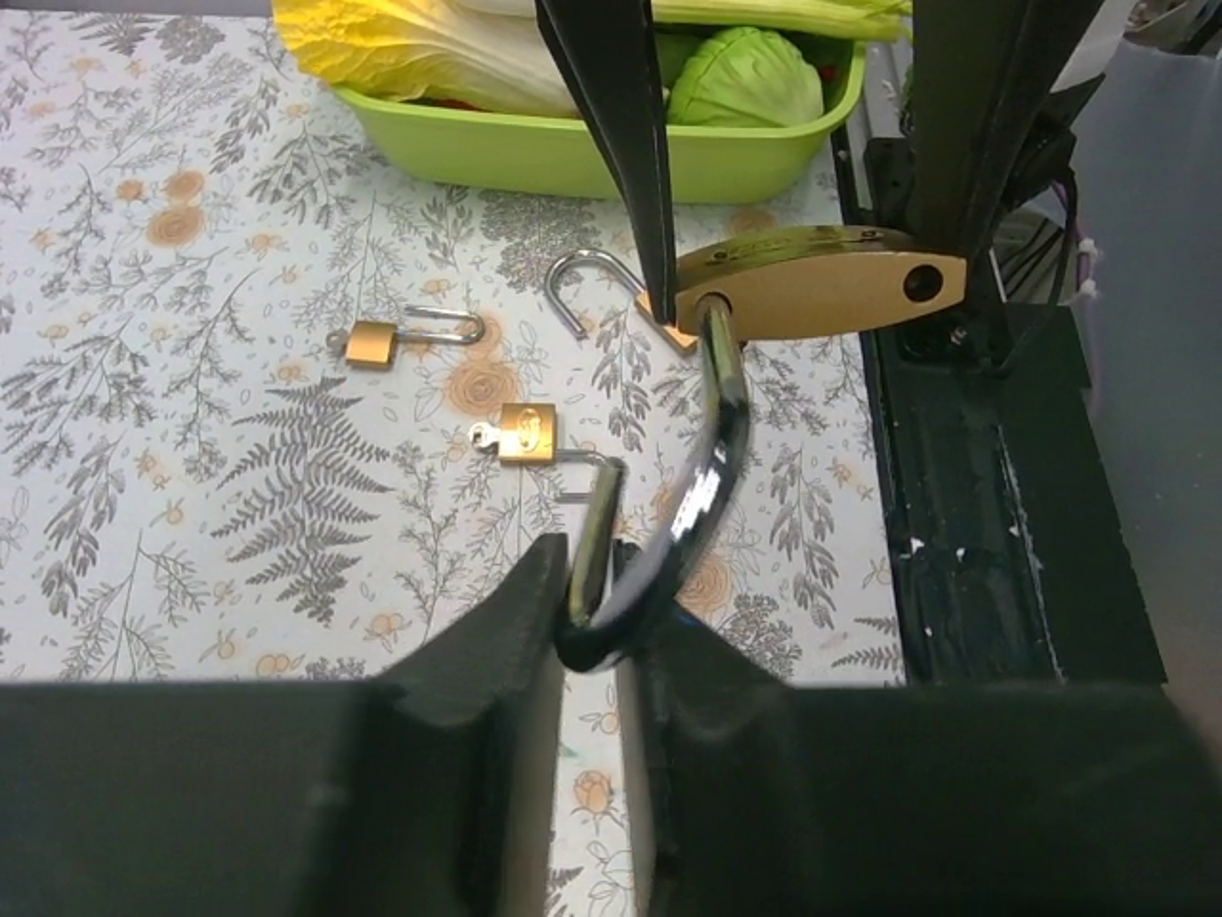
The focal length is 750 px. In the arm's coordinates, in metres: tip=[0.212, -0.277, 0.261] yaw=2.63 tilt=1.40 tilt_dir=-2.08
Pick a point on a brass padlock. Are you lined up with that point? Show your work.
Brass padlock: pixel (799, 281)
Spot straight below the gripper: (596, 753)
Offset right in the picture ≈ 0.042 m
Offset up in the picture ≈ 0.048 m
Picture right, in the arm's axes = (cos(yaw), sin(yaw)) = (cos(2.63), sin(2.63)) = (-0.872, 0.490)
Picture up, in the arm's axes = (-sin(yaw), cos(yaw)) = (-0.490, -0.872)
Move = offset right · picture right + offset up · picture up = 0.042 · (-0.872, 0.490) + 0.048 · (-0.490, -0.872) = (-0.060, -0.021) m
Goal = tip + move = (0.212, -0.277) + (-0.060, -0.021) = (0.152, -0.298) m
Distance to move = √((-0.060)² + (-0.021)²) = 0.064 m
Lined up (within 0.02 m)? 0.064 ≥ 0.02, so no
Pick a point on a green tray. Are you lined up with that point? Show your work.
Green tray: pixel (440, 144)
Spot straight below the gripper: (596, 753)
Offset right in the picture ≈ -0.104 m
Offset up in the picture ≈ 0.363 m
Picture right, in the arm's axes = (cos(yaw), sin(yaw)) = (cos(2.63), sin(2.63)) = (-0.872, 0.490)
Picture up, in the arm's axes = (-sin(yaw), cos(yaw)) = (-0.490, -0.872)
Move = offset right · picture right + offset up · picture up = -0.104 · (-0.872, 0.490) + 0.363 · (-0.490, -0.872) = (-0.087, -0.367) m
Goal = tip + move = (0.212, -0.277) + (-0.087, -0.367) = (0.125, -0.644) m
Distance to move = √((-0.087)² + (-0.367)²) = 0.377 m
Lined up (within 0.02 m)? 0.377 ≥ 0.02, so no
